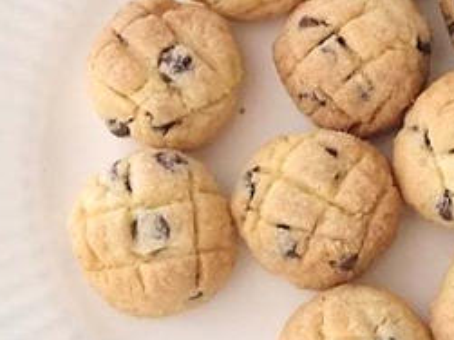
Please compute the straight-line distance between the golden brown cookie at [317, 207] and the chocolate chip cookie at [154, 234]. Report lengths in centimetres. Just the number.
3.7
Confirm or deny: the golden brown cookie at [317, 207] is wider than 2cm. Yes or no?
yes
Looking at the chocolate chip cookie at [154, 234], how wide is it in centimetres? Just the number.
3.6
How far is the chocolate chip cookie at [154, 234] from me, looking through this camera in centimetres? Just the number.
51.8
